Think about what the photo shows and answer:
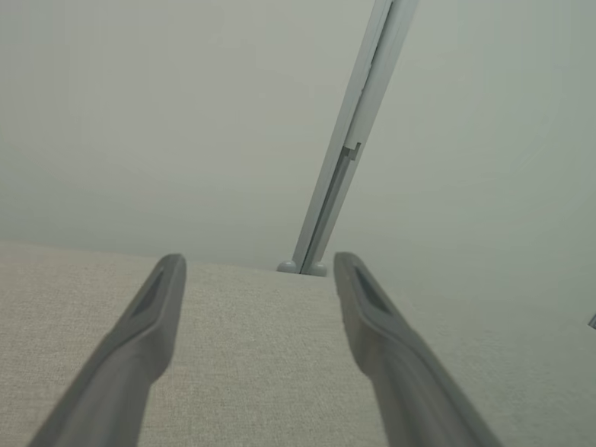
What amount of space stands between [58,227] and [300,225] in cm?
43.6

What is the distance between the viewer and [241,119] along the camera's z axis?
62.1 centimetres

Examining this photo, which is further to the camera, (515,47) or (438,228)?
(438,228)

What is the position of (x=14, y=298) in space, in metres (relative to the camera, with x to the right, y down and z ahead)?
(-0.218, 0.059, 0.268)

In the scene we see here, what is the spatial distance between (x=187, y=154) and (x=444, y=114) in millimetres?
493

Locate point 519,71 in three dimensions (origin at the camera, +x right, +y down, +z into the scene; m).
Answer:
(0.427, -0.295, 0.741)

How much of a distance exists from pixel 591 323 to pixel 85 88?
141.8cm

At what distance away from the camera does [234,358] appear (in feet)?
0.911

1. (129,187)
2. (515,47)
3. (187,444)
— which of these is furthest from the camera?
(515,47)

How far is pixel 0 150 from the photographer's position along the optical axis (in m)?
0.521

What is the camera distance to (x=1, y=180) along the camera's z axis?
1.771ft

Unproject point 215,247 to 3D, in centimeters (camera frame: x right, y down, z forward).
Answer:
(-16.0, 4.5, 71.0)

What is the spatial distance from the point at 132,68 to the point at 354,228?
0.512 meters

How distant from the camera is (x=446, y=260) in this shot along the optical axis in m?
0.900

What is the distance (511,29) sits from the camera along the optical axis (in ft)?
2.293

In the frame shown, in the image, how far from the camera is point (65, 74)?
50.8 centimetres

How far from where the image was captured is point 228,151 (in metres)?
0.638

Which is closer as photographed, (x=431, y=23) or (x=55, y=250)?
(x=55, y=250)

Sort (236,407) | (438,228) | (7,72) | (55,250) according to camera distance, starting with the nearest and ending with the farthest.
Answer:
(236,407)
(55,250)
(7,72)
(438,228)

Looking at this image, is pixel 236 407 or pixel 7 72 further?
pixel 7 72

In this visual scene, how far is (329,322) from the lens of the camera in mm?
366

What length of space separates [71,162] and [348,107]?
478 mm

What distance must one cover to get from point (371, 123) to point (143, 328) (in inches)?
27.02
